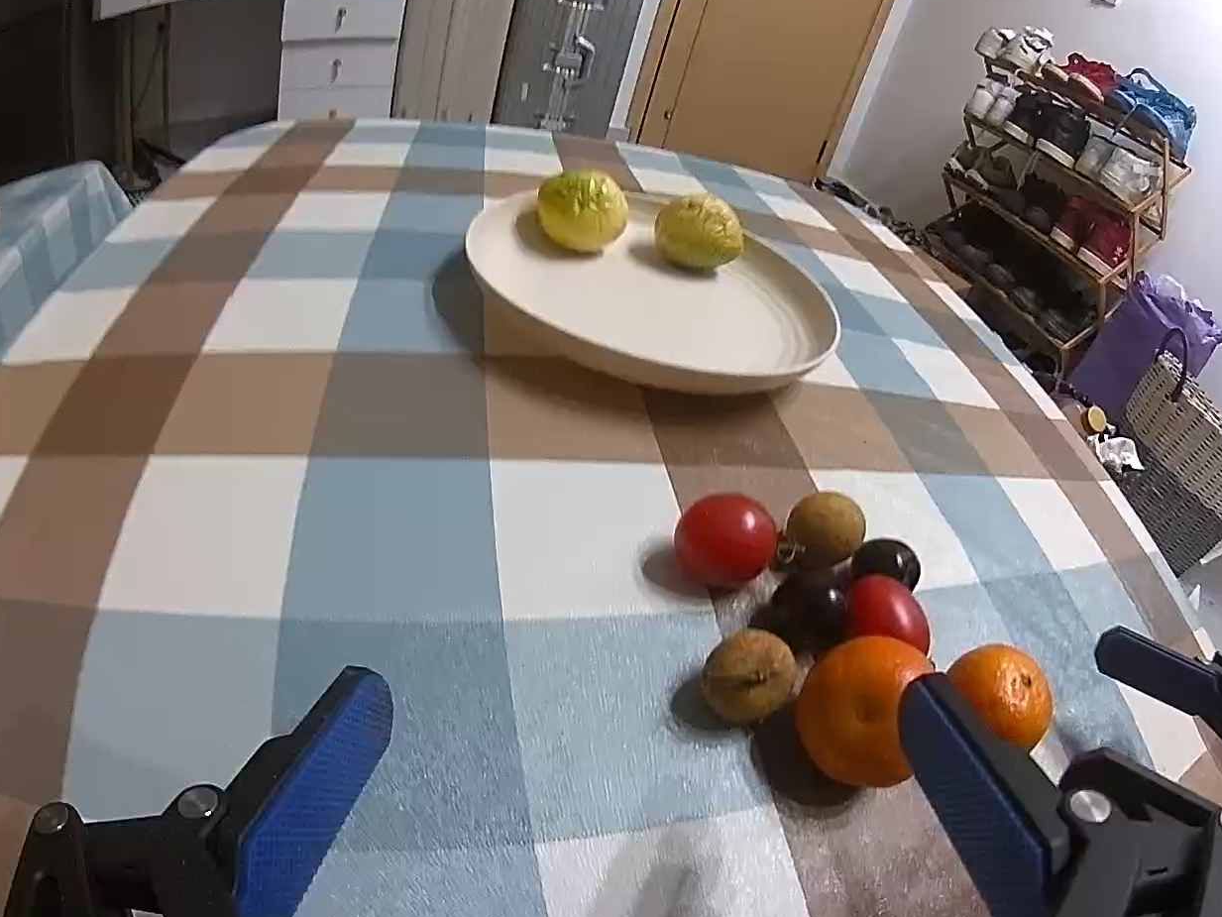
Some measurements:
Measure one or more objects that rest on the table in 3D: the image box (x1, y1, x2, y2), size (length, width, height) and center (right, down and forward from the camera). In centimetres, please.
red cherry tomato: [674, 494, 778, 586], [3.0, 2.1, 2.8], [3.4, 2.9, 18.7] cm

